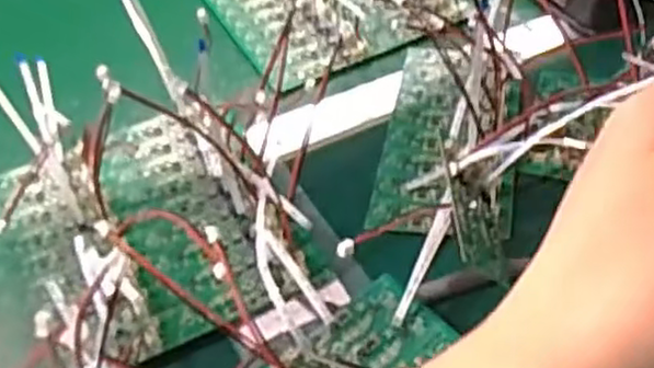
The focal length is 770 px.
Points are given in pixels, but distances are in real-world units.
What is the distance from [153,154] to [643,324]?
0.41 m

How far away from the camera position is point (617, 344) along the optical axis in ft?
0.49

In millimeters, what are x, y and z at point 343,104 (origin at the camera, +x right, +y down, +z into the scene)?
(12, -55, 538)

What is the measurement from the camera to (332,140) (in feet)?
1.66

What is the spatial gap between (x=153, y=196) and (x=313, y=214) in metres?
0.10

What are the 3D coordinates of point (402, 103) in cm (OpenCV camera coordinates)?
(5.2, -5.5, 52.5)

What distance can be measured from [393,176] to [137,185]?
0.16 m

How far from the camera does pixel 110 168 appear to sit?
20.25 inches

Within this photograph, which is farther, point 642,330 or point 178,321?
point 178,321

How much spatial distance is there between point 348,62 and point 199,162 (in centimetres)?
14.1

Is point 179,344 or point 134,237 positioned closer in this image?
point 179,344

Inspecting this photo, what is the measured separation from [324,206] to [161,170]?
11.4 cm

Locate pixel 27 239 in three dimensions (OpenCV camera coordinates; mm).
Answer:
(-176, 32, 474)

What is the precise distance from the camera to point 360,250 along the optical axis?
0.44 m

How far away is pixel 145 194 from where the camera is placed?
493mm

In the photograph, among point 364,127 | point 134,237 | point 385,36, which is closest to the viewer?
point 134,237

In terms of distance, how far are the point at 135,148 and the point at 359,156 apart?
0.490 ft

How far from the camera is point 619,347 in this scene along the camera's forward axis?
149 mm

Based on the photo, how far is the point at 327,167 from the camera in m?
0.49

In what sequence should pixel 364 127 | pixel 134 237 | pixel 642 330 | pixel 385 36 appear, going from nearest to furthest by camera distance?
pixel 642 330, pixel 134 237, pixel 364 127, pixel 385 36

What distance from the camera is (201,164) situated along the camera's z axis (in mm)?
505

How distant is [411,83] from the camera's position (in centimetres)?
53.9

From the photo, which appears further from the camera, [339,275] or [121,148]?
[121,148]
